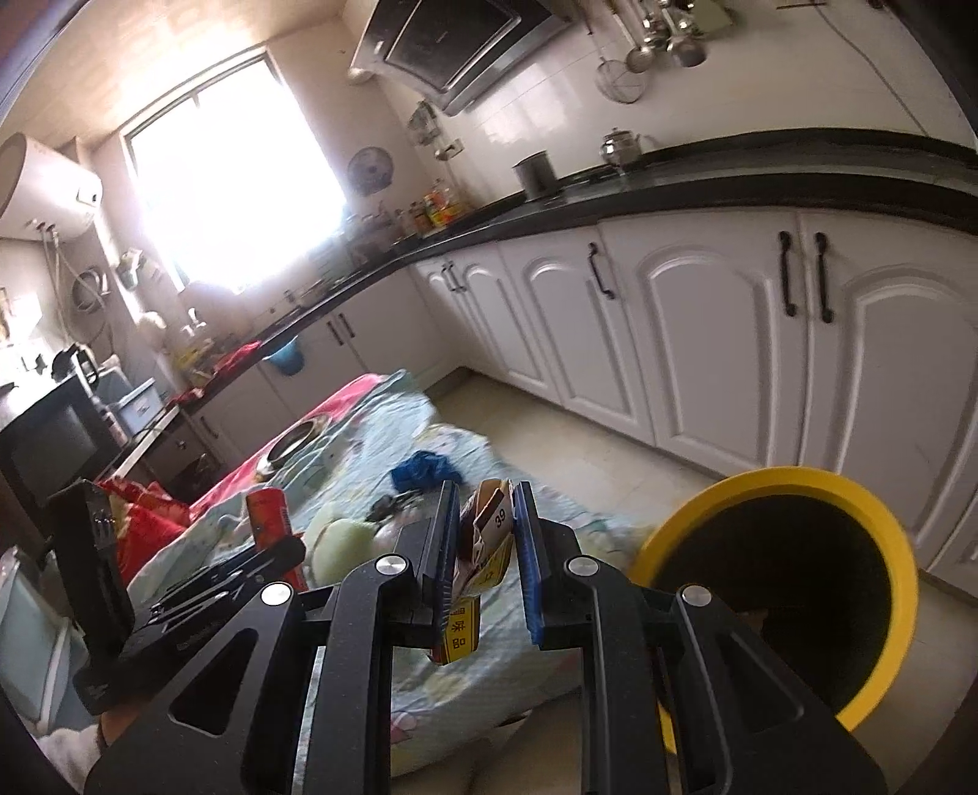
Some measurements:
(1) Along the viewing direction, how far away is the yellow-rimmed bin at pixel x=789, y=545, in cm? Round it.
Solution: 28 centimeters
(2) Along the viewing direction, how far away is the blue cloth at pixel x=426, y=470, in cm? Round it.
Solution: 41 centimeters
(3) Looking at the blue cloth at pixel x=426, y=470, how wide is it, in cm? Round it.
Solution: 5 centimeters
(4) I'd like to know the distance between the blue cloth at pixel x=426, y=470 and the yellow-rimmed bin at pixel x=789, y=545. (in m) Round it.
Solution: 0.41 meters
